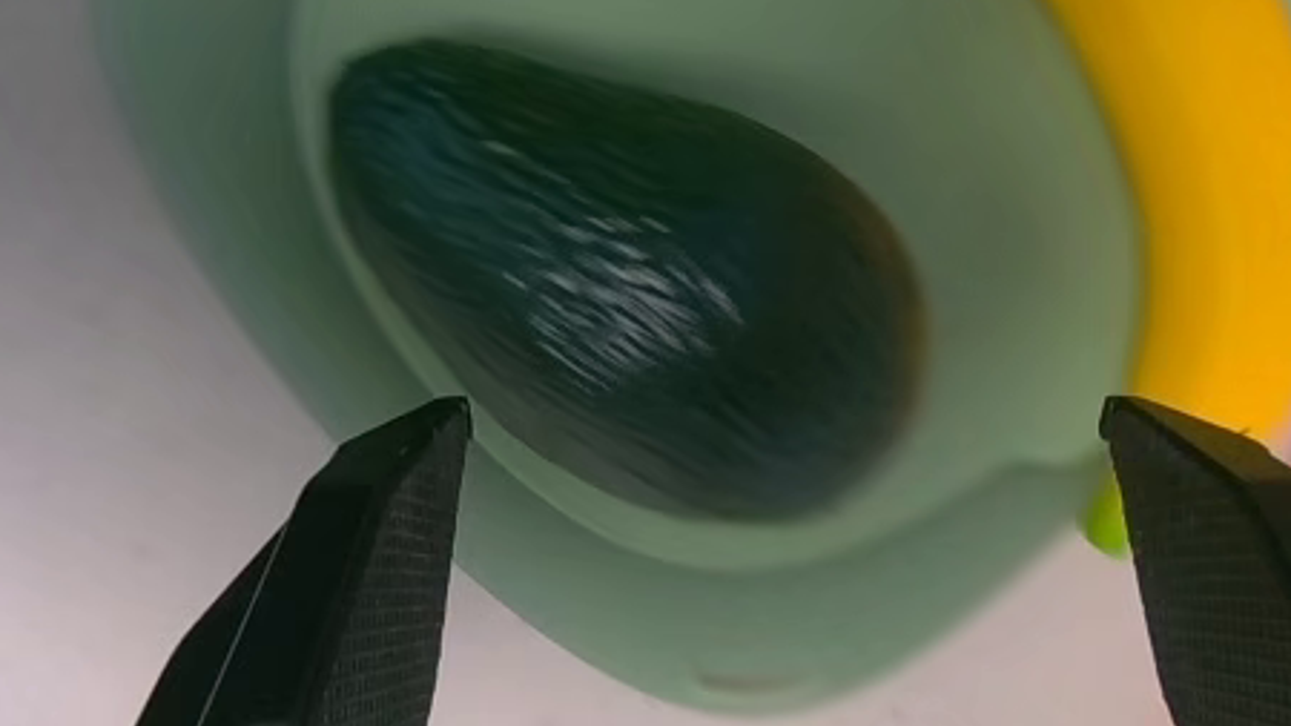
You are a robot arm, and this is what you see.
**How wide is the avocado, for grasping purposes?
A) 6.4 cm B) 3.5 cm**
A

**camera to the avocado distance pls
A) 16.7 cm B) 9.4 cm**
A

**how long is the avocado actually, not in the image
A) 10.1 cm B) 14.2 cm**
A

